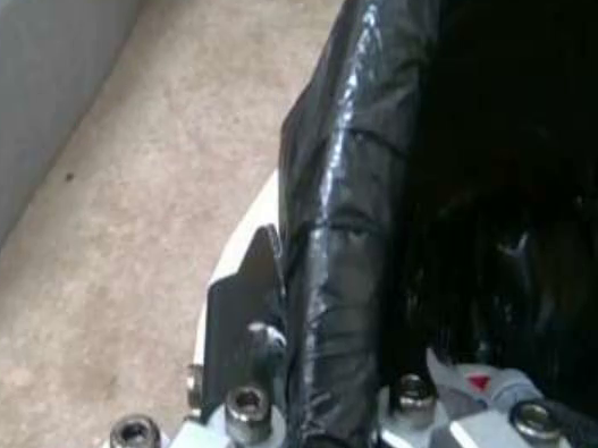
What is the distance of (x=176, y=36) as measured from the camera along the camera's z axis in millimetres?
821

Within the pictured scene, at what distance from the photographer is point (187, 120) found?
688 millimetres

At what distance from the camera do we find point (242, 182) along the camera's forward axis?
0.610 m

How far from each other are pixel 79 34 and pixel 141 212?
0.225 m

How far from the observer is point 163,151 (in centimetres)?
65.7

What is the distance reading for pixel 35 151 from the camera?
0.617 meters

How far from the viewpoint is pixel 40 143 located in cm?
62.3

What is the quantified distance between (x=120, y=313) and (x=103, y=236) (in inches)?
3.76

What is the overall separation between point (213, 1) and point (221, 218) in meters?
0.395

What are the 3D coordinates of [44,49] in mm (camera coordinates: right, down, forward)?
(-296, -154, 614)

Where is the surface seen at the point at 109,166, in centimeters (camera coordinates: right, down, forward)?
(-23.0, -5.3, 64.8)

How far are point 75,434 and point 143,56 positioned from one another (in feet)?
1.588

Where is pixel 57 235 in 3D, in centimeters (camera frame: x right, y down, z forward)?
(-26.9, 0.9, 58.3)

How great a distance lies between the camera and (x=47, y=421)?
0.441 meters

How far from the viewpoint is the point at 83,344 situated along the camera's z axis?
1.601 ft

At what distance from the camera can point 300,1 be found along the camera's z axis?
0.842 m
